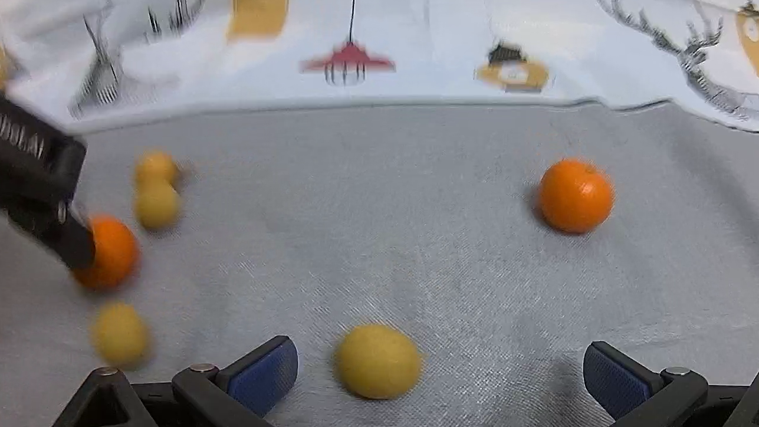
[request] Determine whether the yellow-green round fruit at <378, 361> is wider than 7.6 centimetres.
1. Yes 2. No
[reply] 2
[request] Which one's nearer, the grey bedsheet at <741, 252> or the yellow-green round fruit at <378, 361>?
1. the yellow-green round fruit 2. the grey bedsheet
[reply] 1
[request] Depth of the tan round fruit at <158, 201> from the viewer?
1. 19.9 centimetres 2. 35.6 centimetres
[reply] 1
